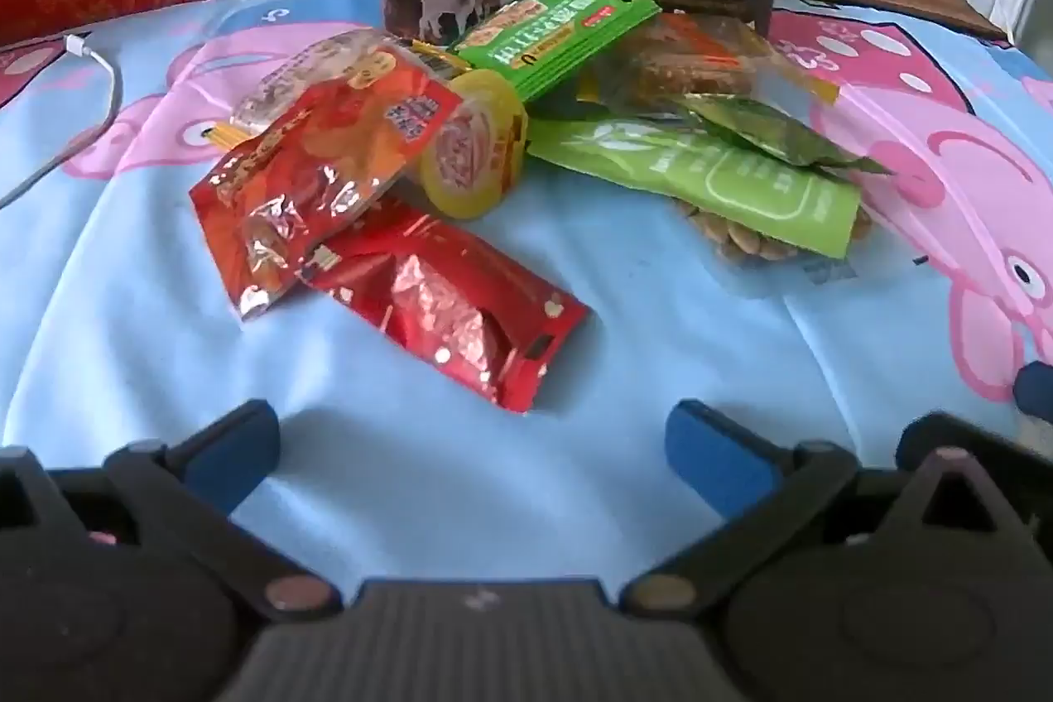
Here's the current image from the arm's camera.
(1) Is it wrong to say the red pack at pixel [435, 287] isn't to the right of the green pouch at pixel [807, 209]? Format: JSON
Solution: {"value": "no"}
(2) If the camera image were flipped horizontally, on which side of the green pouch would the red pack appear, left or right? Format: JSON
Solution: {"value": "right"}
